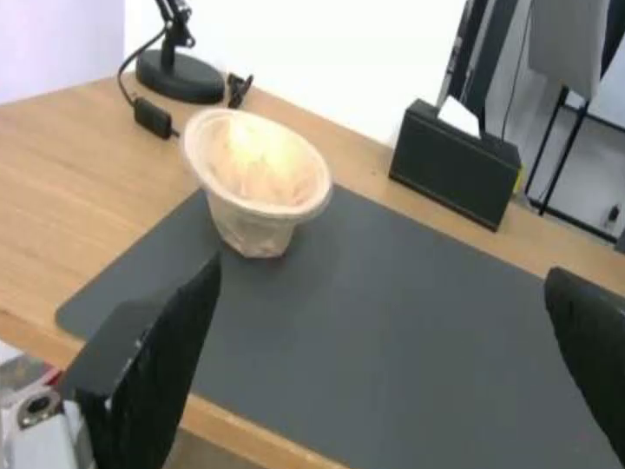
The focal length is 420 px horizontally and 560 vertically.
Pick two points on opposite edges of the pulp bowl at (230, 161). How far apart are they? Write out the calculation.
True size ≈ 15.4 cm
Opposite edges: (187, 123), (302, 223)
Apparent size = √((302 - 187)² + (223 - 123)²) = 152 px
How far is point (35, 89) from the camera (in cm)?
75.1
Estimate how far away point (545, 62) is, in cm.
184.4
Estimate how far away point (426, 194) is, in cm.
69.0
